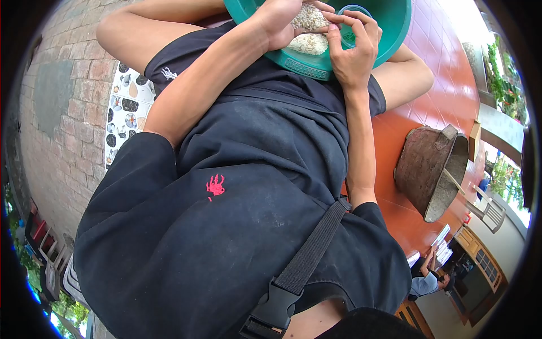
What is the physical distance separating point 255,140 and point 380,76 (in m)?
0.302

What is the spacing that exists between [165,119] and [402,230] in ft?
4.279

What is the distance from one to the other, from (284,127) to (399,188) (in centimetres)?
61.2

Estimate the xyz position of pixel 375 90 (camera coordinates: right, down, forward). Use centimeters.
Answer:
(21.8, -16.0, 28.2)

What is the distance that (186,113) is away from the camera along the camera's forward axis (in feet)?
0.724

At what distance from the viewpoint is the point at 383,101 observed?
29.6cm

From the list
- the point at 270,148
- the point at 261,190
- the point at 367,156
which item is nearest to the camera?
the point at 261,190

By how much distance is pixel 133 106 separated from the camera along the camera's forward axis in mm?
441

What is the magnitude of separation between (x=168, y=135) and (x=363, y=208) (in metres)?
0.366

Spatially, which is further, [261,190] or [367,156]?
[367,156]

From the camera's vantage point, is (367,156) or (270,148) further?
(367,156)

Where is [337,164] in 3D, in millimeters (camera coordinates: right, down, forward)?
(105, -7, 253)

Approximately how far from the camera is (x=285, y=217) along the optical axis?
188 mm

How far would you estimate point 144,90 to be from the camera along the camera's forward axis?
42.6 centimetres

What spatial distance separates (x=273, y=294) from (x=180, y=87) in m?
0.253

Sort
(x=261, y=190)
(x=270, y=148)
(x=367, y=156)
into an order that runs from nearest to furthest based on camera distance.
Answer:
(x=261, y=190) → (x=270, y=148) → (x=367, y=156)

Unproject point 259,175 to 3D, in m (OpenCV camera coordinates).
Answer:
(-0.011, 0.008, 0.205)

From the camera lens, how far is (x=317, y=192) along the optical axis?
0.248 metres

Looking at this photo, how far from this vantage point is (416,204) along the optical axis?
0.433m

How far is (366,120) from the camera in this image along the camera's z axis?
0.261 metres

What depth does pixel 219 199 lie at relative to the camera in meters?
0.158

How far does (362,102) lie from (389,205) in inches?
24.27
